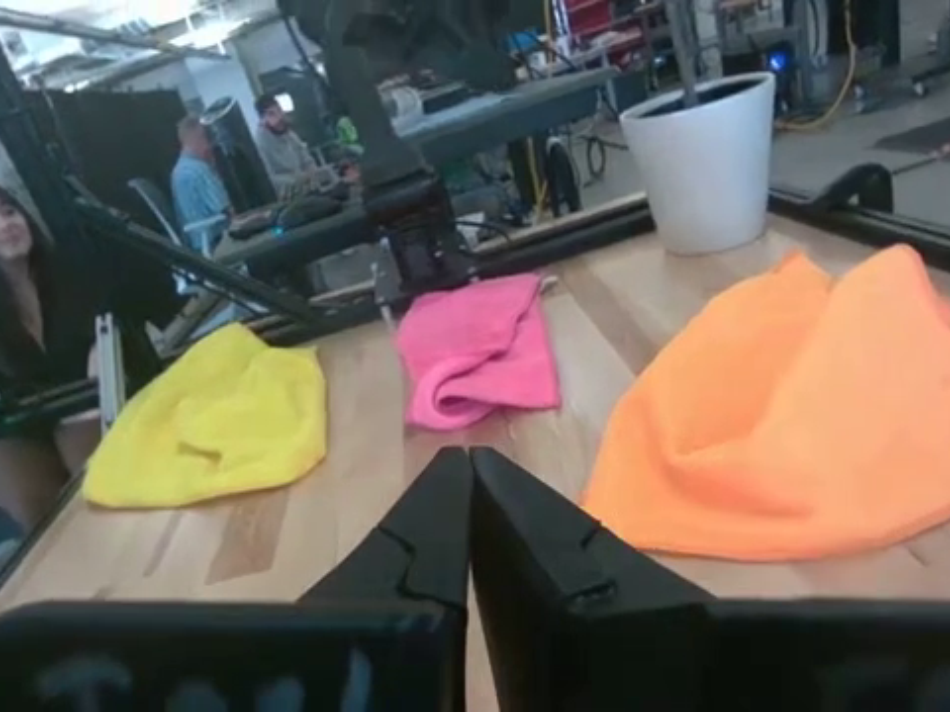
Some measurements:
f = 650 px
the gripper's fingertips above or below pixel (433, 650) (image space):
Above.
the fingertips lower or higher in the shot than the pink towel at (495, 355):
Lower.
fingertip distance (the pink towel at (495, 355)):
438 mm.
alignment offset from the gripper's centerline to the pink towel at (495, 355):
Right 65 mm / down 130 mm.
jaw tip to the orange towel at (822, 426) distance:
263 mm.
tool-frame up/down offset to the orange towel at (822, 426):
Down 77 mm.
